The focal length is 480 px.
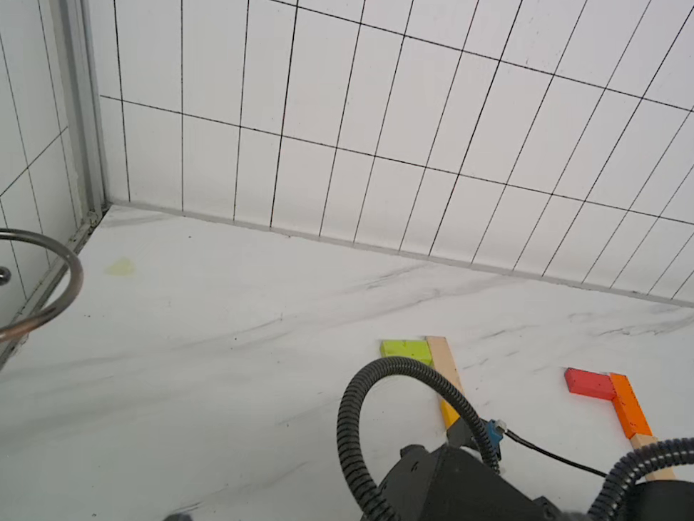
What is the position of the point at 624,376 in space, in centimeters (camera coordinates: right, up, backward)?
(37.7, -14.7, -63.7)

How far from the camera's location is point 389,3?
0.582 metres

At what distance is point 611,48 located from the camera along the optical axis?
24.02 inches

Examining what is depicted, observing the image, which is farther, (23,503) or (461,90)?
(461,90)

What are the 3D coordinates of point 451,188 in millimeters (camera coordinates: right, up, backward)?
(161, 101, -727)

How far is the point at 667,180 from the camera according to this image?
28.24 inches

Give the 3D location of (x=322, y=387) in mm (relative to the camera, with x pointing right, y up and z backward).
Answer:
(-25, -133, -540)

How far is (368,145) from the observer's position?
68.7 cm

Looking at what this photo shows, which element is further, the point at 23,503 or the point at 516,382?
the point at 516,382

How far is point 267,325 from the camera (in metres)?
0.591

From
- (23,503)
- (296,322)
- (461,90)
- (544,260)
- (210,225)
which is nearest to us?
(23,503)

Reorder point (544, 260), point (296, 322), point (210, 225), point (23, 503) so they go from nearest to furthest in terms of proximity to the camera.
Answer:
point (23, 503)
point (296, 322)
point (210, 225)
point (544, 260)

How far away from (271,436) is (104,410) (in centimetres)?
16.1

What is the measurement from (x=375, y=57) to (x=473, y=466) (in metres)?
0.522

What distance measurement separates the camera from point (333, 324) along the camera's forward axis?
2.009 ft

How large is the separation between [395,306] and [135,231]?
366 mm

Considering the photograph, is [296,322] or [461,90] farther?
[461,90]

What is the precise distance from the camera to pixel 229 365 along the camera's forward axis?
0.539 meters

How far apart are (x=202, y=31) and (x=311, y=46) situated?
0.439ft

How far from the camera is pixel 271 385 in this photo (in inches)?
20.82

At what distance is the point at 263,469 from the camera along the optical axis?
0.462 meters

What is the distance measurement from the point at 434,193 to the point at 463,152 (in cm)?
7.3

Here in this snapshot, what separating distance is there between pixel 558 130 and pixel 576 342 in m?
0.287
